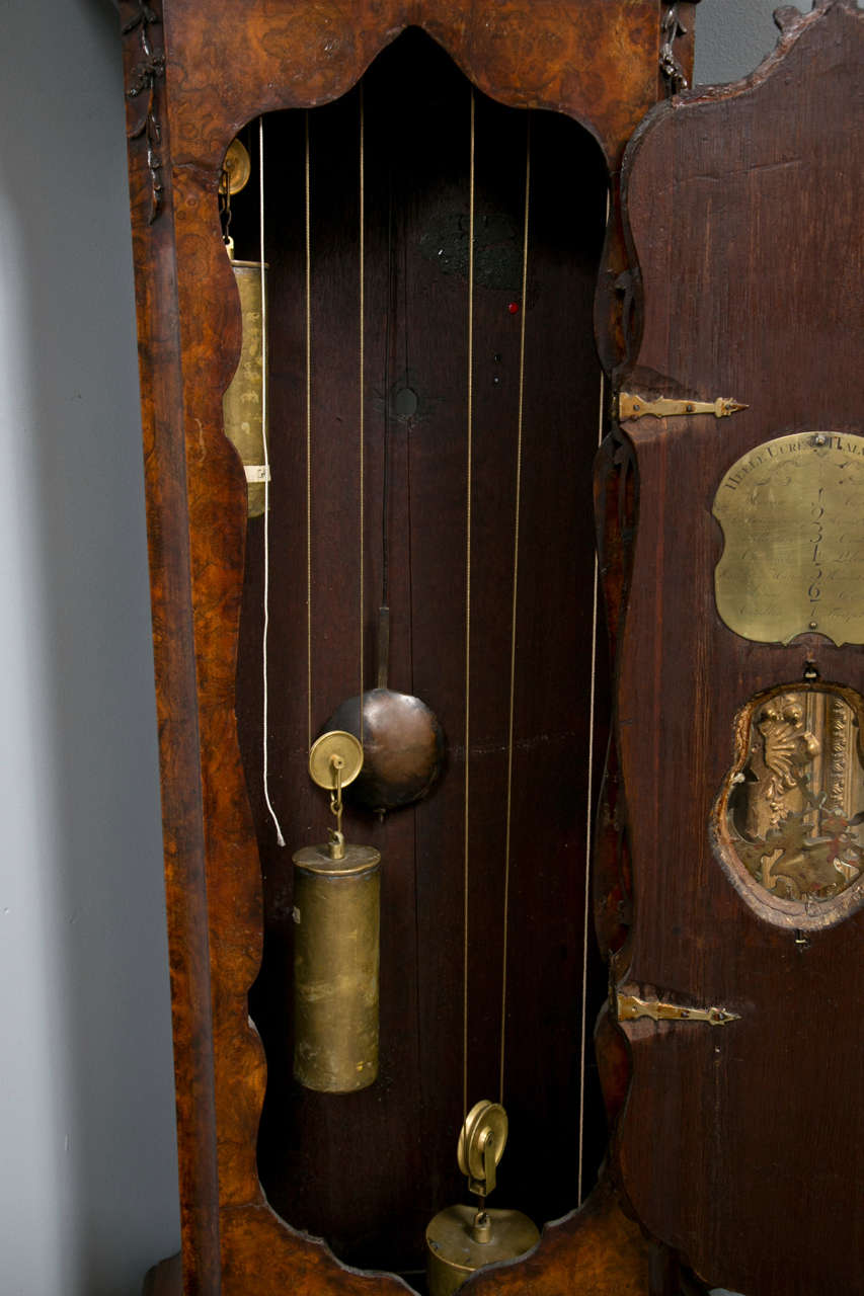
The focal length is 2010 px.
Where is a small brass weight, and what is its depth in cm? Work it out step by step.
Pixel: (337, 940)
Edges: (337, 730), (337, 1092)
Size in the image = 1092 − 730 = 362 px
Physical size ≈ 29.6 cm
Depth = focal length × physical size / size in the image = 2010 × 29.6 / 362 = 164.4 cm
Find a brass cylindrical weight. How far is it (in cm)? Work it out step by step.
Pixel: (248, 383)
Edges: (248, 260), (250, 514)
Size in the image = √((250 − 248)² + (514 − 260)²) = 254 px
Physical size ≈ 20.3 cm
Depth = focal length × physical size / size in the image = 2010 × 20.3 / 254 = 160.6 cm
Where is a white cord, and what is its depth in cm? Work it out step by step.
Pixel: (263, 428)
Edges: (258, 122), (280, 842)
Size in the image = √((280 − 258)² + (842 − 122)²) = 720 px
Physical size ≈ 58.0 cm
Depth = focal length × physical size / size in the image = 2010 × 58.0 / 720 = 161.9 cm
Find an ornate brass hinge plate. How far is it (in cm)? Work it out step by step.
Pixel: (669, 1011)
Edges: (615, 1004), (739, 1019)
Size in the image = √((739 − 615)² + (1019 − 1004)²) = 125 px
Physical size ≈ 9.4 cm
Depth = focal length × physical size / size in the image = 2010 × 9.4 / 125 = 151.2 cm
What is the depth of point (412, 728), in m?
1.740
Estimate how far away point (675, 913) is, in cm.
150.0
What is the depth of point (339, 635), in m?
1.756
